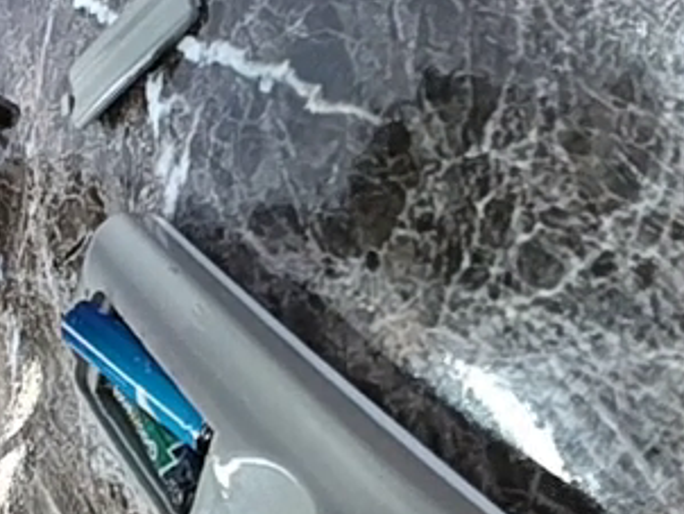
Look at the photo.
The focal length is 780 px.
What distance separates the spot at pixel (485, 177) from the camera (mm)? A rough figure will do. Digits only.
114
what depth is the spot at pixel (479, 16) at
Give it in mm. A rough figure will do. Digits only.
117
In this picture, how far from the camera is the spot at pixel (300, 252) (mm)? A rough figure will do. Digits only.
144
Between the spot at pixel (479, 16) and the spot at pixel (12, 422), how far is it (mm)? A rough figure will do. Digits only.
225
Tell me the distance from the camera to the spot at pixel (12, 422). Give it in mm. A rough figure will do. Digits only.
262
